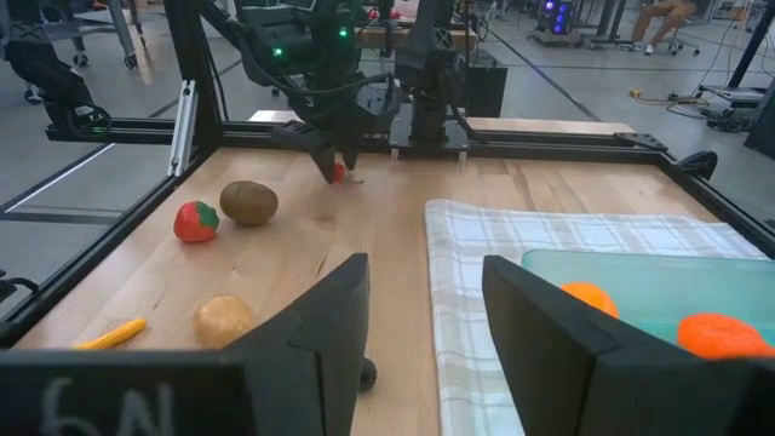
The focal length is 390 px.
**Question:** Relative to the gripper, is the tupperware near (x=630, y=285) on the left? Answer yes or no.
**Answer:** no

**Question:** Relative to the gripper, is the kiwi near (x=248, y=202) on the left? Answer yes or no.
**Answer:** yes

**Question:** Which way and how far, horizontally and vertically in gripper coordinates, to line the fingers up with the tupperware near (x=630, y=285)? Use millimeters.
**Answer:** 193 mm to the right, 114 mm down

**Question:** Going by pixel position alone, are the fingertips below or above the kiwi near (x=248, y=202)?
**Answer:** below

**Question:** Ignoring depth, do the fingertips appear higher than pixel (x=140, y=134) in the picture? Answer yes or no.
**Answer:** no

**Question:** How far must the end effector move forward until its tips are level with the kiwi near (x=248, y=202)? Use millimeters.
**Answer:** 319 mm

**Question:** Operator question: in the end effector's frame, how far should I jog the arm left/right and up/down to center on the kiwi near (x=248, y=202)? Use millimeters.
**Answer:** 165 mm to the left, 86 mm down

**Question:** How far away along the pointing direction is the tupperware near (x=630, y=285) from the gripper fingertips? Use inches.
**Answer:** 7.4 in

